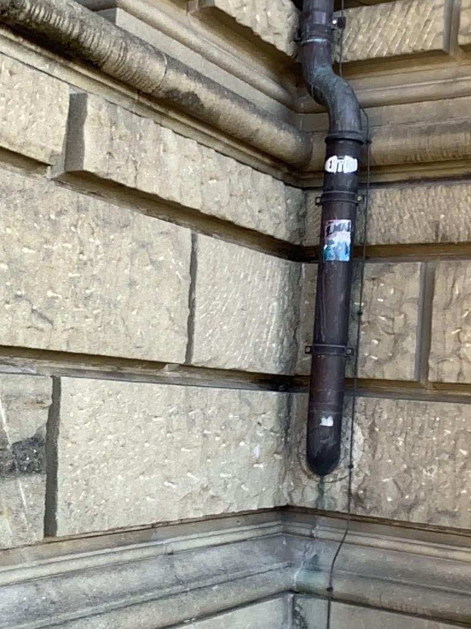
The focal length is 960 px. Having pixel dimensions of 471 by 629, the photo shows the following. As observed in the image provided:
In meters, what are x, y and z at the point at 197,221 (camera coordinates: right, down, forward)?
(-0.12, -0.31, 3.21)

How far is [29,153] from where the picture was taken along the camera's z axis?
2553 millimetres

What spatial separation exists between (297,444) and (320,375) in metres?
0.29

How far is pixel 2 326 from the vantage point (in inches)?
96.3

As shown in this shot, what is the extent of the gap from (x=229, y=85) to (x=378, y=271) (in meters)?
0.87

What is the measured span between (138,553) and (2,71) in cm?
146

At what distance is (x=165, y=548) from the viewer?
309 cm

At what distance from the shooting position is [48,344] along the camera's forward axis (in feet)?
8.41

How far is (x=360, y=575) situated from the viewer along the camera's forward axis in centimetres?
342

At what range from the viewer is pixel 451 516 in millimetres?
3328

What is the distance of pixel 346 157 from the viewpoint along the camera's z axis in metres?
3.70

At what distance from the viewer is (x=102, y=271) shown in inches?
110

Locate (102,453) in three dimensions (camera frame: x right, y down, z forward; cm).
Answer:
(-39, 41, 282)

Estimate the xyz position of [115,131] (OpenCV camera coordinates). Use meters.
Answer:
(-0.34, -0.53, 2.83)

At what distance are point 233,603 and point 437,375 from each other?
3.51 feet

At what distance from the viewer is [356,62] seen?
12.6 feet
